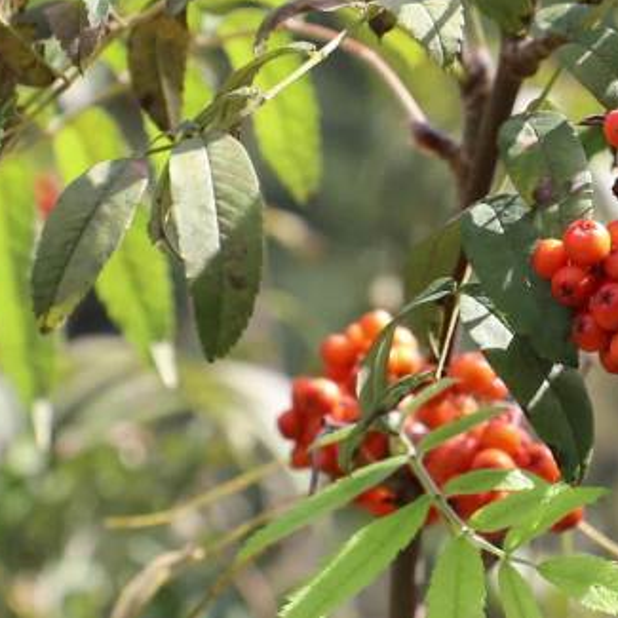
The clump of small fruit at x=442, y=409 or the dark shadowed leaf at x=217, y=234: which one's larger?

the clump of small fruit

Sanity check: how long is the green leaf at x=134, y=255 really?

about 2.7 inches

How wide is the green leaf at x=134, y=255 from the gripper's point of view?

about 0.6 inches

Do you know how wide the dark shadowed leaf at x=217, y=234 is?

about 0.7 inches

